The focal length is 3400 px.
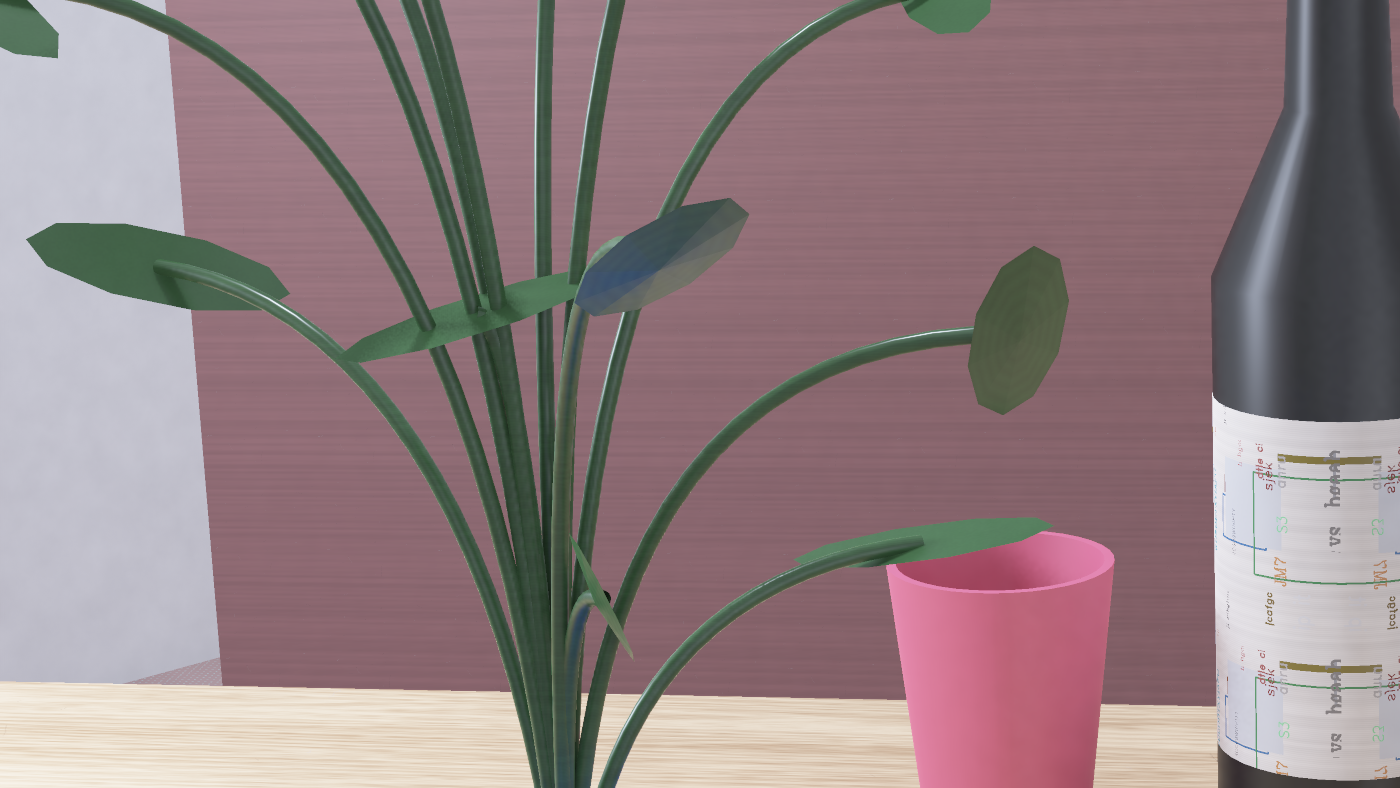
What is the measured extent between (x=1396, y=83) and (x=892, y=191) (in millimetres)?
229

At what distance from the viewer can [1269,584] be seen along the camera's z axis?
3.317 feet

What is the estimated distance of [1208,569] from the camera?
1556 mm

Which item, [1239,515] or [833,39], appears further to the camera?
[833,39]

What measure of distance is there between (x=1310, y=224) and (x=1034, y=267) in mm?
291

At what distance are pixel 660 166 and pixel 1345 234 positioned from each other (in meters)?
0.619

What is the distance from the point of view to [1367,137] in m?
0.990

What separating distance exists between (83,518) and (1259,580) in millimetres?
3287

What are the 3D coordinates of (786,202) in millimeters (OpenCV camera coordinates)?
(40, -88, 1557)

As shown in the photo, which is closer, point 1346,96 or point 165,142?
point 1346,96

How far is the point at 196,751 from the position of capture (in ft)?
3.988

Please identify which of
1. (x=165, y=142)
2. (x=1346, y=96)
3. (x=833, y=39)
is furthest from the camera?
(x=165, y=142)

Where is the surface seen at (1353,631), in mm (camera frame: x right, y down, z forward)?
(193, 70, 1004)

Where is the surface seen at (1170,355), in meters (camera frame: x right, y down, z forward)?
(0.213, -0.017, 1.537)

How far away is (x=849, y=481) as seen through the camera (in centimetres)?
158.2

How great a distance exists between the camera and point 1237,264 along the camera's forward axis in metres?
1.004

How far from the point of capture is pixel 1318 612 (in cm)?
100.4

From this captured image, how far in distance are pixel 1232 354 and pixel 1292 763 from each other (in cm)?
12.5

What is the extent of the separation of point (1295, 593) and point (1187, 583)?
55.7 centimetres

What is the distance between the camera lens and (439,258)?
159.8 cm

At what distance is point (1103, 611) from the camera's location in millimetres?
1047

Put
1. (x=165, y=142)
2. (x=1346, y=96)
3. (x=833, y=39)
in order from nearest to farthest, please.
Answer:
(x=1346, y=96) → (x=833, y=39) → (x=165, y=142)

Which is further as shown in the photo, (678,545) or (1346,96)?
(678,545)
